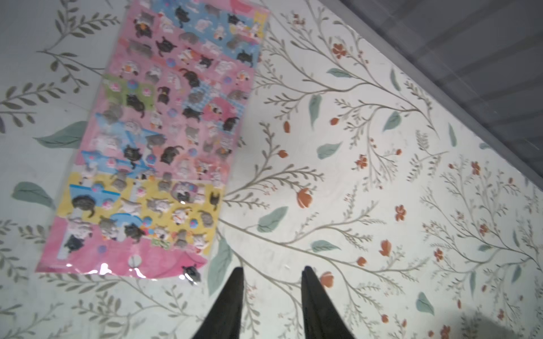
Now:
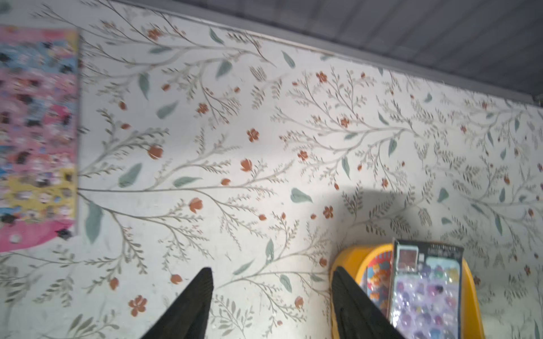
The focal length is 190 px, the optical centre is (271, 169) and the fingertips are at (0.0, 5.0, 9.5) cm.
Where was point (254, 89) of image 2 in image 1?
[414, 157]
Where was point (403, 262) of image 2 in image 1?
out of view
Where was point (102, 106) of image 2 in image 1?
[267, 119]
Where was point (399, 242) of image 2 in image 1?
out of view
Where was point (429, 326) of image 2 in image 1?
out of view
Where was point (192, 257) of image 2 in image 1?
out of view
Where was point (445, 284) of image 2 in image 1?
out of view
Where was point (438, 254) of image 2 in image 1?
out of view
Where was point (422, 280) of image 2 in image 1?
out of view
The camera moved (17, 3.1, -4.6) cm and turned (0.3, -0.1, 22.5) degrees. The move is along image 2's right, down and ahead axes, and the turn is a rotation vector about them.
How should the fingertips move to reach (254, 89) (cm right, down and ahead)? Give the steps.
Match in image 1: (414, 157)
Lens distortion: small
Without the rotation = (414, 157) rotated by (-0.3, 0.1, -22.5) degrees = (399, 104)
Shift in x = 399 - 254 = 145 px
Pixels from centre = 399 - 271 = 128 px
Depth = (focal length * move right - pixels from centre * move ahead) / shift = (190 * 17 - 128 * (-4.6)) / 145 = (3230 - (-588.8)) / 145 = 3818.8 / 145 = 26.3 cm
Right of the camera ~ -2.3 cm
Down from the camera ~ -10.4 cm
From the fingertips = (right, down, depth) - fingertips = (-2.3, -10.4, 26.3) - (0.0, 5.0, 9.5) = (-2.3, -15.4, 16.8) cm
Would closing now pinch that exact spot? no
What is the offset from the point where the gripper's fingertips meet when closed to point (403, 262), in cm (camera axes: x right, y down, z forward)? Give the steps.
Match in image 1: out of view, so can't triangulate
Depth by eye ~ 20.0 cm
Right of the camera ~ 14.0 cm
Down from the camera ~ 9.2 cm
From the fingertips = (right, down, depth) - fingertips = (14.0, 9.2, 20.0) - (0.0, 5.0, 9.5) = (14.0, 4.2, 10.5) cm
Would closing now pinch that exact spot? no
